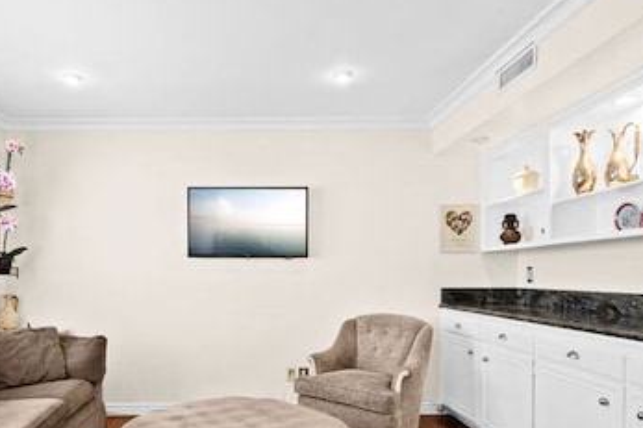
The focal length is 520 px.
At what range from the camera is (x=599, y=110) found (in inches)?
139

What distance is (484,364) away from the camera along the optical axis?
3.73 metres

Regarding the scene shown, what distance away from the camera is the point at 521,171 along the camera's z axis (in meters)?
4.27

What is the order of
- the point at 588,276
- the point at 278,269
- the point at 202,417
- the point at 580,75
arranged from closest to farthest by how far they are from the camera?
the point at 202,417
the point at 580,75
the point at 588,276
the point at 278,269

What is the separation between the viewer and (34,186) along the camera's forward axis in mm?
4262

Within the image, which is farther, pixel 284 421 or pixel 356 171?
pixel 356 171

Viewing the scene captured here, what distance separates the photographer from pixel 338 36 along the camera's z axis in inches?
123

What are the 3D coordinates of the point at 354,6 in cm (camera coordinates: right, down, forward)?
(14, -102, 281)

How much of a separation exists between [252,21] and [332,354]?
237 cm

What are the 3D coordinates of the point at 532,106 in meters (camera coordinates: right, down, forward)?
(1.28, -0.64, 3.56)

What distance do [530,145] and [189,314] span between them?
9.90 ft

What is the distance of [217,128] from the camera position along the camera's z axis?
4.51 m

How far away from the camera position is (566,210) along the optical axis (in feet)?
12.9

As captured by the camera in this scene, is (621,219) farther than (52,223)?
No

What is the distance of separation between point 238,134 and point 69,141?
1.45 m

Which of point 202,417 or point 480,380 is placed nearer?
point 202,417

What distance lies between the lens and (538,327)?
10.1ft

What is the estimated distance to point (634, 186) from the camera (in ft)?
11.1

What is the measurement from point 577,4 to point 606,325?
160 centimetres

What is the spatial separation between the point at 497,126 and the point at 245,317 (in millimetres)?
2425

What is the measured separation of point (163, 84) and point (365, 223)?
2.00 metres

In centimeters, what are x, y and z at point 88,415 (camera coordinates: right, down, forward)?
(-160, 137, 324)

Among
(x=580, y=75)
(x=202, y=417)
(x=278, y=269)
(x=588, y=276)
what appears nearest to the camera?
(x=202, y=417)
